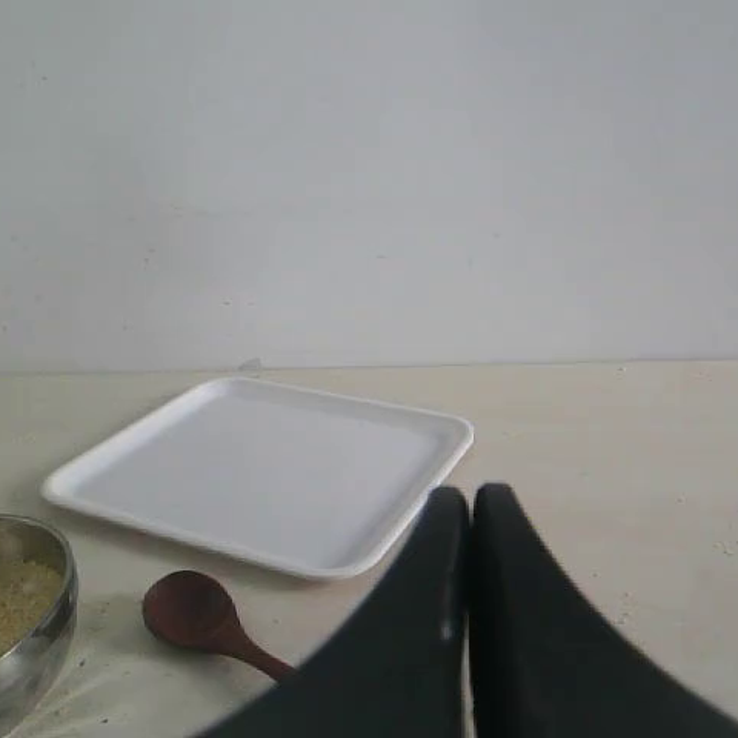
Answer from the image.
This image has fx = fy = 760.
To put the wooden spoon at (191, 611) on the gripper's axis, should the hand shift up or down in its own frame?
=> Down
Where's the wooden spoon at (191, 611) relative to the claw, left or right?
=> Left
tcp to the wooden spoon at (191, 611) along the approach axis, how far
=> 229 millimetres
